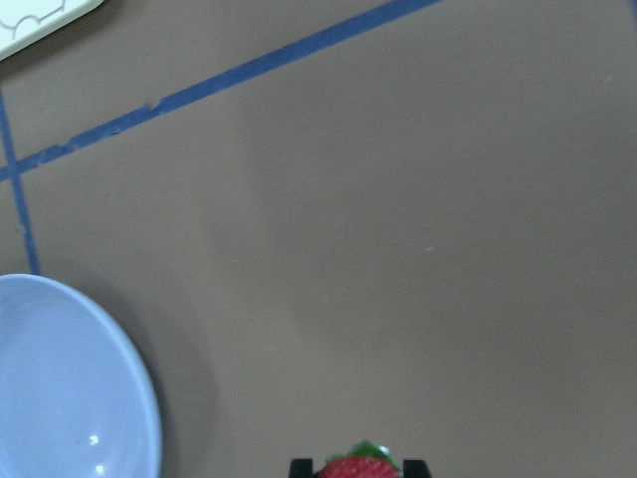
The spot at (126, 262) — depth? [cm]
Maybe 30.1 cm.
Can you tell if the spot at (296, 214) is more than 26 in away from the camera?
no
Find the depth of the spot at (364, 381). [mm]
Looks like 253 mm.
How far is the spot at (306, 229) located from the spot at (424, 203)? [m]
Around 0.067 m.
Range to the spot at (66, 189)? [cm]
31.7 cm from the camera.
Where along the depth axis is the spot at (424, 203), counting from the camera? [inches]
It's 9.5 in away.
